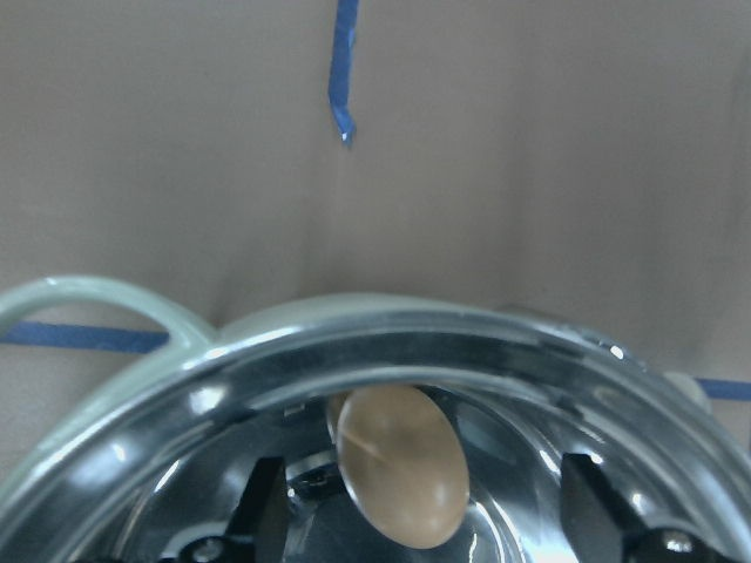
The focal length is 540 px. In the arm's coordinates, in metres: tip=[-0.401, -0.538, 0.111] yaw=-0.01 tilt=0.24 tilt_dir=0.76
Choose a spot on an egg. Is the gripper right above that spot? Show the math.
Egg: pixel (403, 463)
Going straight down, the gripper lands at: (397, 450)
Error right in the picture ≈ 0.002 m
Error up in the picture ≈ -0.005 m
Picture right, in the arm's axes = (cos(yaw), sin(yaw)) = (cos(-0.01), sin(-0.01)) = (1.000, -0.010)
Picture up, in the arm's axes = (-sin(yaw), cos(yaw)) = (0.010, 1.000)
Move = error right × picture right + error up × picture up = 0.002 × (1.000, -0.010) + (-0.005) × (0.010, 1.000) = (0.002, -0.005) m
Target = tip + move = (-0.401, -0.538) + (0.002, -0.005) = (-0.399, -0.543) m
Distance to move = √(0.002² + (-0.005)²) = 0.005 m
Lined up (within 0.02 m)? 0.005 < 0.02, so yes
